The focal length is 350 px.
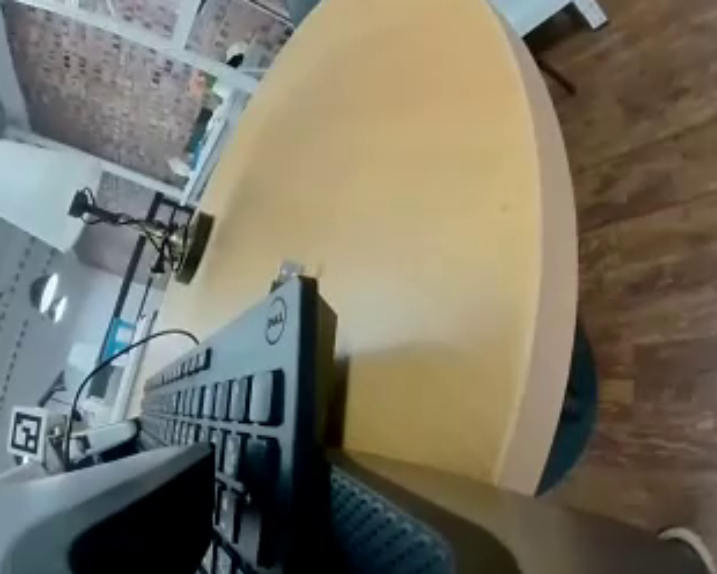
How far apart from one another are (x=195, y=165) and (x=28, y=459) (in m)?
1.540

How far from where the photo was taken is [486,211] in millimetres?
105

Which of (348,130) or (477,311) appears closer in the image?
(477,311)

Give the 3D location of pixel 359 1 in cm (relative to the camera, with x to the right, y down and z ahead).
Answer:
(1.5, -26.5, 27.8)

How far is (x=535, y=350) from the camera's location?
0.083m

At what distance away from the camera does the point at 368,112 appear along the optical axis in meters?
0.192

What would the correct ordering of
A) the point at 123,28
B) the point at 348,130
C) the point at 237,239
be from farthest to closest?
the point at 123,28, the point at 237,239, the point at 348,130

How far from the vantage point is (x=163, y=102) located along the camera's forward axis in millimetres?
1981

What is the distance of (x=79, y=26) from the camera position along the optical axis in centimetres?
132.7

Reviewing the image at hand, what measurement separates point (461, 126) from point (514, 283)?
6.7cm

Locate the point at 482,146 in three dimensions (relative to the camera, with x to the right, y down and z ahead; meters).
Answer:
(0.043, -0.046, 0.114)

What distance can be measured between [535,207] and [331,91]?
21.9 cm

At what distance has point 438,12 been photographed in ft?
0.524

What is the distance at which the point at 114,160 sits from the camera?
8.598 feet

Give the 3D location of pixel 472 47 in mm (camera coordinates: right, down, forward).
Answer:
(52, -97, 130)

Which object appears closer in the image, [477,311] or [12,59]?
[477,311]

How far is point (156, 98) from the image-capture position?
1931 mm

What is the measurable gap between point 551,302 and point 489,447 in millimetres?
39

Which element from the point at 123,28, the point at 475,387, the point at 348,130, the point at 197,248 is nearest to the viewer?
the point at 475,387

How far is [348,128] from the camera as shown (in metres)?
0.208

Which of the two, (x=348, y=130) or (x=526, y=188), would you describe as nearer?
(x=526, y=188)

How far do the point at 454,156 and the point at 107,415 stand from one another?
6.822 feet

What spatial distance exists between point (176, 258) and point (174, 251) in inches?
0.49
